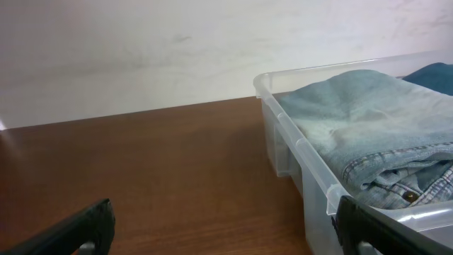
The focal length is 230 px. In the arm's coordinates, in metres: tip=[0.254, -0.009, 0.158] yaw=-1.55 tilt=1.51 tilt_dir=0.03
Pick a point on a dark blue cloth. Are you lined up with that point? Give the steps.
Dark blue cloth: at (433, 77)
Where the gripper would land, going straight down: below the picture
Offset right in the picture ≈ 0.306 m
Offset up in the picture ≈ 0.269 m
Picture right, in the arm's axes = (cos(yaw), sin(yaw)) = (cos(-1.55), sin(-1.55)) = (0.021, -1.000)
Picture up, in the arm's axes = (-sin(yaw), cos(yaw)) = (1.000, 0.021)
Move = offset right × picture right + offset up × picture up = 0.306 × (0.021, -1.000) + 0.269 × (1.000, 0.021) = (0.275, -0.300) m
Target = tip + move = (0.254, -0.009) + (0.275, -0.300) = (0.529, -0.309) m
Length of the move = √(0.275² + (-0.300)²) = 0.407 m
Lined up (within 0.02 m)? 0.407 ≥ 0.02, so no
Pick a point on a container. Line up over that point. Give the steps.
Container: at (276, 85)
Where the gripper would land, going straight down: below the picture
Offset right in the picture ≈ 0.074 m
Offset up in the picture ≈ 0.293 m
Picture right, in the arm's axes = (cos(yaw), sin(yaw)) = (cos(-1.55), sin(-1.55)) = (0.021, -1.000)
Picture up, in the arm's axes = (-sin(yaw), cos(yaw)) = (1.000, 0.021)
Move = offset right × picture right + offset up × picture up = 0.074 × (0.021, -1.000) + 0.293 × (1.000, 0.021) = (0.295, -0.068) m
Target = tip + move = (0.254, -0.009) + (0.295, -0.068) = (0.549, -0.077) m
Length of the move = √(0.295² + (-0.068)²) = 0.303 m
Lined up to begin with (within 0.02 m)? 0.303 ≥ 0.02, so no
